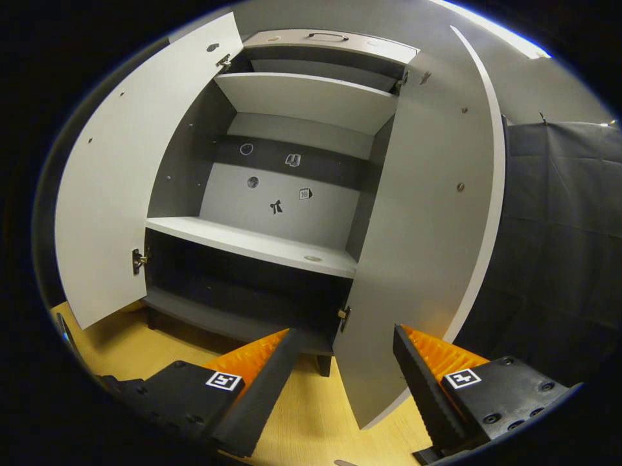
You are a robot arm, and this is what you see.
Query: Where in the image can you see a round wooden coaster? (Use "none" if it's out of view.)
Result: none
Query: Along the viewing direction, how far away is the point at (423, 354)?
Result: 88 mm
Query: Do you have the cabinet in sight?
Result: Yes
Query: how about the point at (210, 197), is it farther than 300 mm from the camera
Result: Yes
